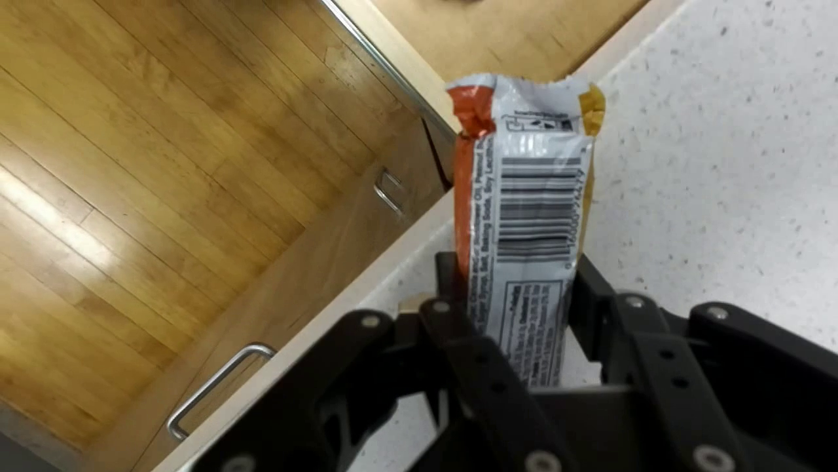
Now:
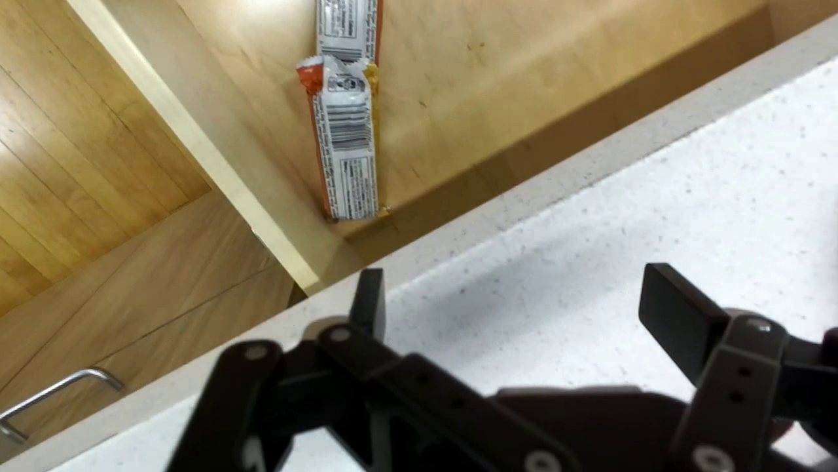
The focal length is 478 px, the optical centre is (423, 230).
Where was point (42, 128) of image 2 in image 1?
[150, 205]
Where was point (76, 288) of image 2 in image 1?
[204, 342]
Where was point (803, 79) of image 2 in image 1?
out of view
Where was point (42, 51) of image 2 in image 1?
[141, 133]
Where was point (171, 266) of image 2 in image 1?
[294, 278]
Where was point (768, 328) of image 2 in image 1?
on the gripper
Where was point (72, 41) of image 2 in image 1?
[165, 117]
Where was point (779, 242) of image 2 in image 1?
out of view
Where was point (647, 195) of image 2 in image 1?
out of view
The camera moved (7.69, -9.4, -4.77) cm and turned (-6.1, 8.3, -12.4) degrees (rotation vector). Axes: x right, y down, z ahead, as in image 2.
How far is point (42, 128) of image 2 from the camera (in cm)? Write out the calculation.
Same point in image 1: (150, 205)
Lens distortion: small
With the camera's turn undone = (150, 205) rotated by (6.1, -8.3, 12.4) degrees = (63, 75)
Disparity in y = 75 - 128 = -53 px
Pixels from centre = 75 - 230 = -155 px
Depth = (focal length * move down - pixels from centre * move ahead) / disparity = (478 * (-9.4) - (-155) * (-4.77)) / (-53) = (-4493.2 - 739.35) / (-53) = -5232.55 / (-53) = 98.7 cm
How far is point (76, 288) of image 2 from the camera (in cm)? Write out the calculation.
Same point in image 1: (204, 342)
Lens distortion: small
With the camera's turn undone = (204, 342) rotated by (6.1, -8.3, 12.4) degrees = (103, 236)
Disparity in y = 236 - 288 = -52 px
Pixels from centre = 236 - 230 = 6 px
Depth = (focal length * move down - pixels from centre * move ahead) / disparity = (478 * (-9.4) - 6 * (-4.77)) / (-52) = (-4493.2 - (-28.62)) / (-52) = -4464.58 / (-52) = 85.9 cm
